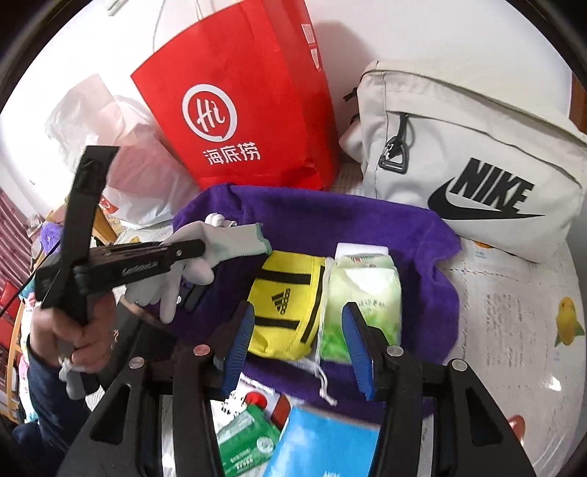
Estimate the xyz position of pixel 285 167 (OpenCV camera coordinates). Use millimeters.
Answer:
(-16, -101, 265)

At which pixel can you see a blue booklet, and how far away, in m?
(322, 440), 0.102 m

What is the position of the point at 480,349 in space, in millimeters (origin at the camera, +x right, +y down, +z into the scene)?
(171, 94, 145)

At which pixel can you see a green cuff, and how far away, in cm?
[235,238], 23.5 cm

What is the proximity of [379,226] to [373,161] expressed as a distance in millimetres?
74

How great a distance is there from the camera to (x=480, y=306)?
0.552 feet

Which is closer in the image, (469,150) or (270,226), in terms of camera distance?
(469,150)

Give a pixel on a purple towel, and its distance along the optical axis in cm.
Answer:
(367,212), 24.3 cm

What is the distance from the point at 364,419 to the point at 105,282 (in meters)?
0.19

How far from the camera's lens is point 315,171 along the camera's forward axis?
0.26 metres

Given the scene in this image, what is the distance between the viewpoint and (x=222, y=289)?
0.26m

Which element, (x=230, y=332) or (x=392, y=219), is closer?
(x=230, y=332)

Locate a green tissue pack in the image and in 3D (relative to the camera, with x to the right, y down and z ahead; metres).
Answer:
[363, 290], at (0.048, 0.029, 0.158)

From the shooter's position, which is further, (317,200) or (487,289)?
(317,200)

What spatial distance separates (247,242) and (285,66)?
0.19 m

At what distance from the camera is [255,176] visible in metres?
0.29

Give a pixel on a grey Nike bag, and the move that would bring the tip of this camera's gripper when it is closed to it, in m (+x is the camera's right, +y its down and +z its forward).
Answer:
(476, 165), offset (0.167, -0.115, 0.022)

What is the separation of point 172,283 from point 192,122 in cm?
20.6

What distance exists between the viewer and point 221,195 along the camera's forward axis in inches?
12.75

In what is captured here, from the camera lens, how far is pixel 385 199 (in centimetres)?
23.9

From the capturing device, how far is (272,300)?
8.34 inches

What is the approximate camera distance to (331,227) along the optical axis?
268 millimetres
